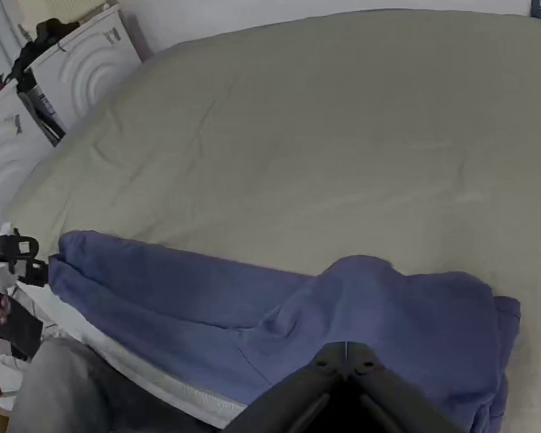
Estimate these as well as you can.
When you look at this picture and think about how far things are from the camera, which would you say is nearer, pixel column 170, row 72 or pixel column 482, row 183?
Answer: Pixel column 482, row 183.
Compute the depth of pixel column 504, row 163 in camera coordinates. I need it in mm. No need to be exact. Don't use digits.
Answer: Three hundred three millimetres.
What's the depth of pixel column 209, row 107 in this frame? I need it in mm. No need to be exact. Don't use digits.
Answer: Six hundred sixty-two millimetres.
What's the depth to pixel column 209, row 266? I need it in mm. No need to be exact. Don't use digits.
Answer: Three hundred sixty-six millimetres.
